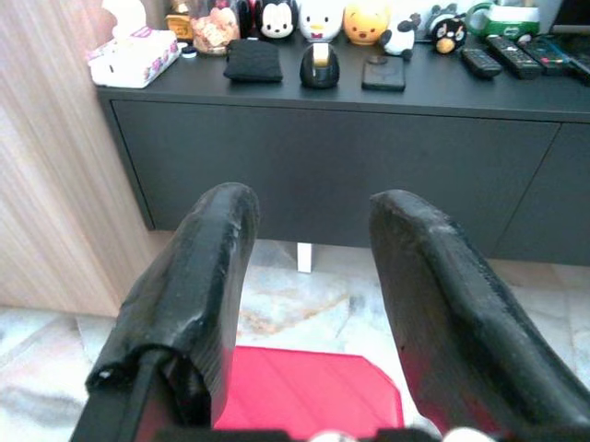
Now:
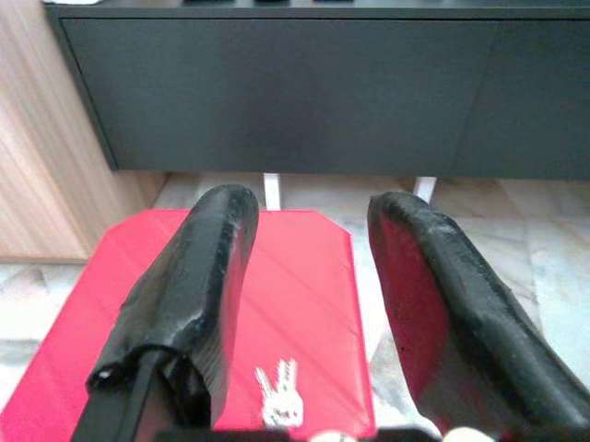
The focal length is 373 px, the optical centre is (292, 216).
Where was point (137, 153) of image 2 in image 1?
[175, 217]
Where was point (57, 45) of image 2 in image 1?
[106, 123]
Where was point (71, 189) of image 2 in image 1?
[111, 259]
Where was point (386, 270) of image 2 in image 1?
on the gripper
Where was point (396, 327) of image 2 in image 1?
on the gripper
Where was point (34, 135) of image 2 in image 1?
[81, 217]
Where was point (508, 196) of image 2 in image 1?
[551, 264]
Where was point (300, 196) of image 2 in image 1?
[330, 249]
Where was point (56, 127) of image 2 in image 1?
[101, 203]
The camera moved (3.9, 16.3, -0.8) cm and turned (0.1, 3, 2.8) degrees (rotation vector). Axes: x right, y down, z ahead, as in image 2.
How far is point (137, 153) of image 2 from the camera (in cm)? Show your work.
Same point in image 1: (175, 217)
Lens distortion: small
With the camera's turn undone = (175, 217) rotated by (-0.1, -3, -2.8) degrees = (153, 224)
Disparity in y = 224 - 153 = 71 px
Pixels from centre = 224 - 216 = 8 px
Depth = (focal length × move down - pixels from centre × move ahead) / disparity = (373 × 16.3 - 8 × (-0.8)) / 71 = (6079.9 - (-6.4)) / 71 = 6086.3 / 71 = 85.7 cm
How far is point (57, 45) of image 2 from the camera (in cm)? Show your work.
Same point in image 1: (106, 123)
Lens distortion: small
With the camera's turn undone = (106, 123) rotated by (-0.1, -3, -2.8) degrees = (77, 131)
Disparity in y = 131 - 45 = 86 px
Pixels from centre = 131 - 216 = -85 px
Depth = (focal length × move down - pixels from centre × move ahead) / disparity = (373 × 16.3 - (-85) × (-0.8)) / 86 = (6079.9 - 68) / 86 = 6011.9 / 86 = 69.9 cm
